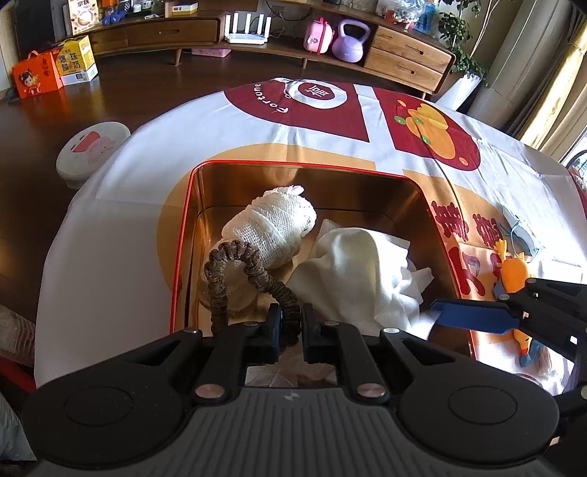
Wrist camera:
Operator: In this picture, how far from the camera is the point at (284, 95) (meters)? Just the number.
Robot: 0.359
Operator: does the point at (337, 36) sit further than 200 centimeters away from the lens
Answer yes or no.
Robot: No
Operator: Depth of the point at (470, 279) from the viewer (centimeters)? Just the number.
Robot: 24.0
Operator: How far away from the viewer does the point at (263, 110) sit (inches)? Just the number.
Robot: 13.0
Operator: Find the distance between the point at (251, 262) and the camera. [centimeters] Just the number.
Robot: 16.2
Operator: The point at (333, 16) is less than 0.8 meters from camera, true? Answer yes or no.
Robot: No
